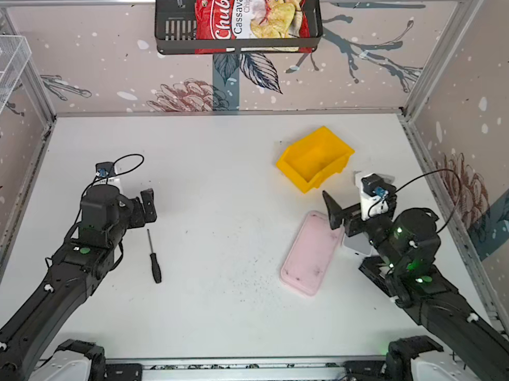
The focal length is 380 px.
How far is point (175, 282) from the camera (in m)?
0.888
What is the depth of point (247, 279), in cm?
88.8
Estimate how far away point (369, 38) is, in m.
1.079
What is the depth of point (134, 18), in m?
1.015
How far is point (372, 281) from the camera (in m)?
0.878
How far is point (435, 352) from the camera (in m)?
0.646
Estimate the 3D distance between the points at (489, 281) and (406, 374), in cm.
44.7
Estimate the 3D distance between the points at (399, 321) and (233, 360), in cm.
37.8
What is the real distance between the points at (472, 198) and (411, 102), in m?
0.373
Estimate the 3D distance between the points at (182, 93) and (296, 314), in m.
0.724
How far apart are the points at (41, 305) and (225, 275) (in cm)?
47.9
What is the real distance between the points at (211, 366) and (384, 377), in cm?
34.0
